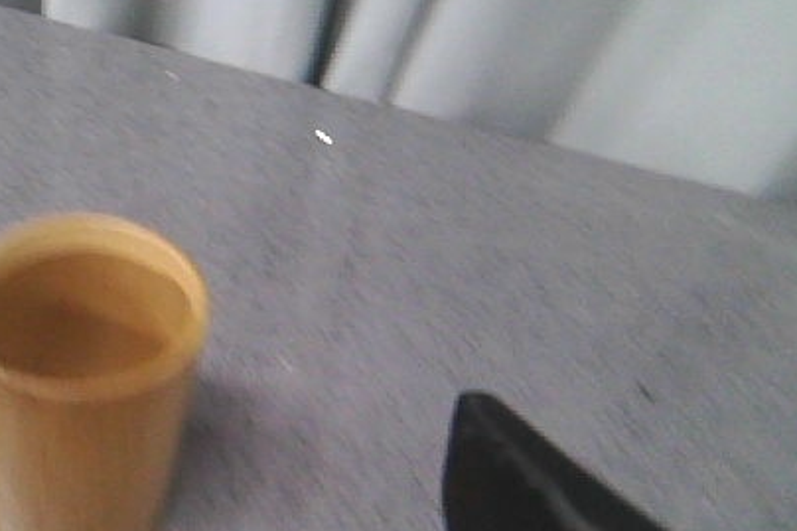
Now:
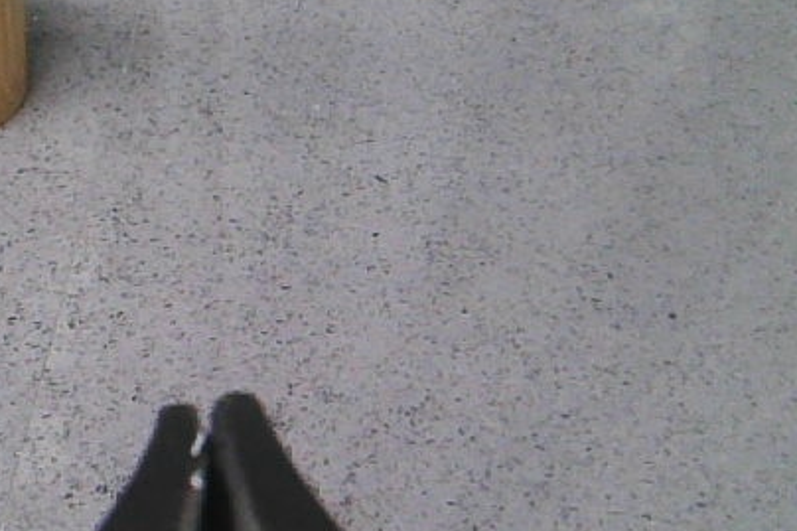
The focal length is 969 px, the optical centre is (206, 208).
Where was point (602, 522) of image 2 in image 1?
out of view
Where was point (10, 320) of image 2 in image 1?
out of view
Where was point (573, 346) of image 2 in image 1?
out of view
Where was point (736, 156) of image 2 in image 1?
out of view
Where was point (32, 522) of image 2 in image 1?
out of view
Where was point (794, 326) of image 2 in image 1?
out of view
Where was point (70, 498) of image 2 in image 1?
out of view
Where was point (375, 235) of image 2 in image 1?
out of view
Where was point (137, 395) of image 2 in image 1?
out of view
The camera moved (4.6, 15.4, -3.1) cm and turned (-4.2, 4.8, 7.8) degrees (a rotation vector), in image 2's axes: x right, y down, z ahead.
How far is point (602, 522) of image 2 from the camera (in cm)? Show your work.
Match in image 1: out of view, so can't triangulate
Depth by eye ~ 31.5 cm
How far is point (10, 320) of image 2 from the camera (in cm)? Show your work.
Match in image 1: out of view, so can't triangulate
Depth by eye ~ 35.3 cm
